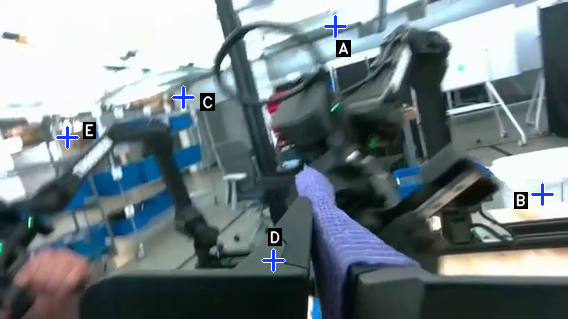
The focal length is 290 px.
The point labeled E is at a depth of 3.25 m.
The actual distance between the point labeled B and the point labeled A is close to 3.36 m.
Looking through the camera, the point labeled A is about 4.05 m away.
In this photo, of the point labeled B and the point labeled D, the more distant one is the point labeled B.
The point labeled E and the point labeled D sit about 4.06 m from each other.
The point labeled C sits 4.25 m from the camera.
